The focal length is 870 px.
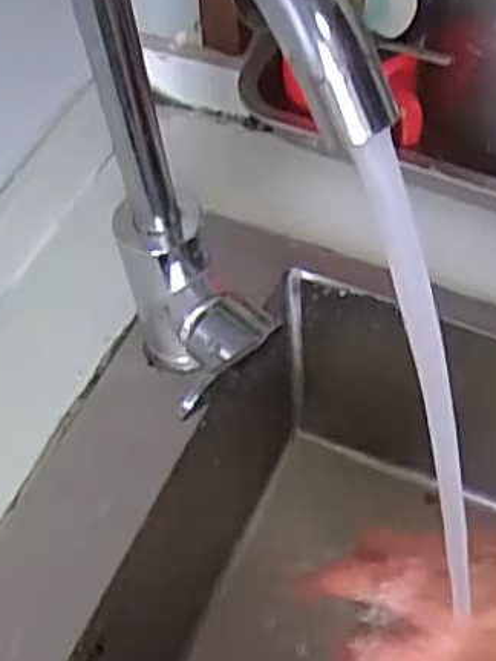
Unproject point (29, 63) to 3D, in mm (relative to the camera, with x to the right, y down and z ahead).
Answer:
(-190, -233, 774)

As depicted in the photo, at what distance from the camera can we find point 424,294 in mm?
284

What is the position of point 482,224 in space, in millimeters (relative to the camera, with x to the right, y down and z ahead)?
(156, -71, 573)

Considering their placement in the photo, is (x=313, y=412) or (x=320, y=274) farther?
(x=313, y=412)

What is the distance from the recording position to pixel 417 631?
43.4cm

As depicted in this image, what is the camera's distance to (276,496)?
2.189 ft

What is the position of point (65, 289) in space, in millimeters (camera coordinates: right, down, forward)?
(-134, -30, 646)

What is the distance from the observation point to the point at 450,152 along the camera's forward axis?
566 millimetres

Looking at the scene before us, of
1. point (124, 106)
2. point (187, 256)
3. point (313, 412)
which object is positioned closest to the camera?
point (124, 106)

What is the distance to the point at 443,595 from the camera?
0.43 m

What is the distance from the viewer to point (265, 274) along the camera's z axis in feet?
2.09

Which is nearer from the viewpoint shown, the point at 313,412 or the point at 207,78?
the point at 207,78

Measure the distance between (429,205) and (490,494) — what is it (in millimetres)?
243

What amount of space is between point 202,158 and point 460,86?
216mm

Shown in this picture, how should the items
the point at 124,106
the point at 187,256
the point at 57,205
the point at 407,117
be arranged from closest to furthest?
the point at 124,106 → the point at 187,256 → the point at 407,117 → the point at 57,205

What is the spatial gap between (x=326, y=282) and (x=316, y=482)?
18.8cm

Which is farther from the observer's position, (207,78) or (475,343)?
(207,78)

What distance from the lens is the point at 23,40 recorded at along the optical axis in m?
0.76

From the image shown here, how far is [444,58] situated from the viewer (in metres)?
0.50

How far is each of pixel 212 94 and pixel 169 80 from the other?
0.03m

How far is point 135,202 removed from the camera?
17.29 inches

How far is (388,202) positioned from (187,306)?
228mm

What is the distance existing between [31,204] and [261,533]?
0.968ft
